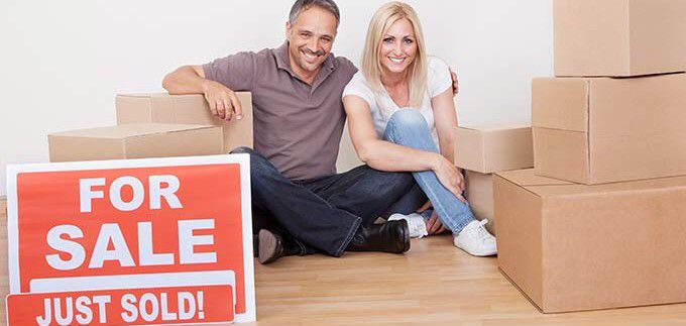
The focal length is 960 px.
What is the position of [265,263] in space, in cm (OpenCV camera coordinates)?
(-19, 25, 237)

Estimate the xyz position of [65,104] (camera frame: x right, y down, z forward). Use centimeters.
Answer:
(-102, -21, 350)

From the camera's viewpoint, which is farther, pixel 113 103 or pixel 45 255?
pixel 113 103

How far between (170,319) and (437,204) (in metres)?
0.92

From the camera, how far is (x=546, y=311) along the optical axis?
1.85m

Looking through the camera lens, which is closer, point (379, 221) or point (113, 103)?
point (379, 221)

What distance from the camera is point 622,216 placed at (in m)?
1.84

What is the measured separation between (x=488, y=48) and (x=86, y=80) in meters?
1.46

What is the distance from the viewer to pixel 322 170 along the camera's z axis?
2674mm

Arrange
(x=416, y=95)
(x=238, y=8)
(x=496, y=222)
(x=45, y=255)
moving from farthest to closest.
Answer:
(x=238, y=8) → (x=416, y=95) → (x=496, y=222) → (x=45, y=255)

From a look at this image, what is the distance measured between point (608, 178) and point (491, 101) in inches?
61.1

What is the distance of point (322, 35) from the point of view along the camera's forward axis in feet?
8.40

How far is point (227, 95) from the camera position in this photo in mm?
2445

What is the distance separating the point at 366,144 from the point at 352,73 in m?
0.31

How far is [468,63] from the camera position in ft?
11.2

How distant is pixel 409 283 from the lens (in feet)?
6.96

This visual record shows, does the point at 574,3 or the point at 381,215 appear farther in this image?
the point at 381,215

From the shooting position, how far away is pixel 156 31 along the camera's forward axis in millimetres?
3420

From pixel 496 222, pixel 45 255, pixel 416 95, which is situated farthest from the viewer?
pixel 416 95

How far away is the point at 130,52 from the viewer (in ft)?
11.3

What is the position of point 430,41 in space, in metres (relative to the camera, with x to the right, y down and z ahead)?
(0.31, -0.43, 3.38)

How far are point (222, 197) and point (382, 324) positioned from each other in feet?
1.27

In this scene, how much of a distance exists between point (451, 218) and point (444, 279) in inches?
13.8
